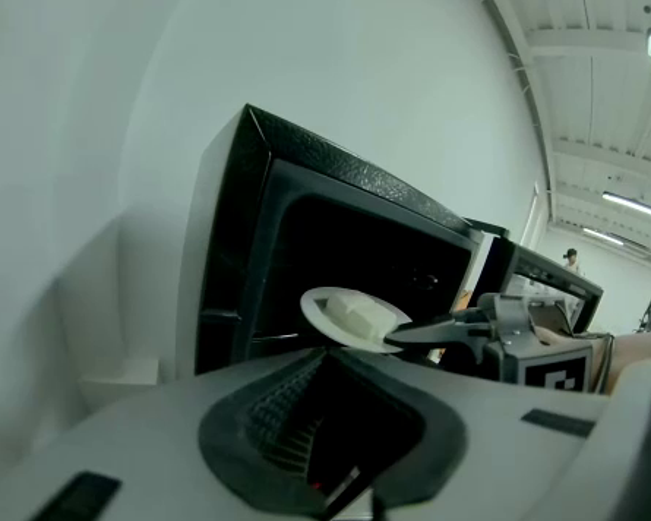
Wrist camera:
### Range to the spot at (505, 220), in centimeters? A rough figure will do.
Close to 176 centimeters.

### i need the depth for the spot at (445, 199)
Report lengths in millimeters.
Looks like 1058 millimeters.

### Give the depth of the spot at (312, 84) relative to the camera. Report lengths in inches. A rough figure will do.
About 20 inches.

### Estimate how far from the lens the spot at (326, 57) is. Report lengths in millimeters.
Roughly 493 millimeters.

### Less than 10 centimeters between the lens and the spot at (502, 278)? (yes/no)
no

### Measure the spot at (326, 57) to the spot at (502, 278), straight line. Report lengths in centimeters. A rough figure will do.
Estimated: 70 centimeters.

